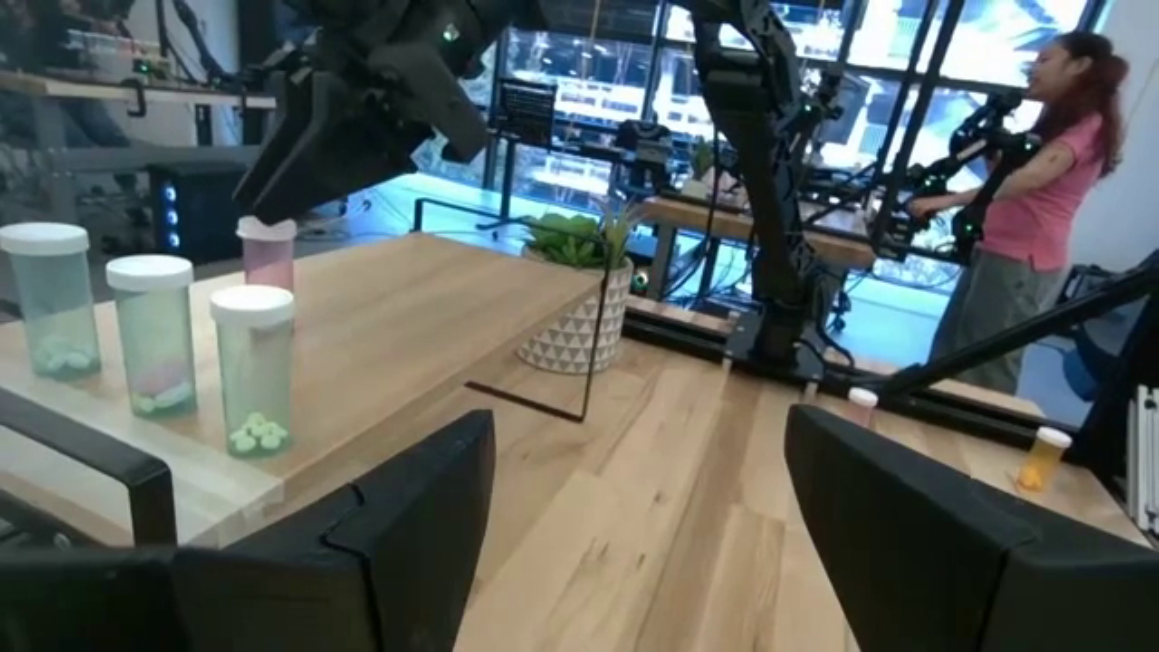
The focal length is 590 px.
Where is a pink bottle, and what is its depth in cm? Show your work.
Location: (267, 254)
Endpoints: (244, 252), (293, 254)
Apparent size = sqrt((293 - 244)**2 + (254 - 252)**2) = 49 px
Physical size ~ 2.4 cm
Distance = focal length * physical size / apparent size = 590 * 2.4 / 49 = 28.9 cm
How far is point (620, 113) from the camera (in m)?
3.963
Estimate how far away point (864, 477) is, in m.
0.080
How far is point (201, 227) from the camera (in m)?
2.879
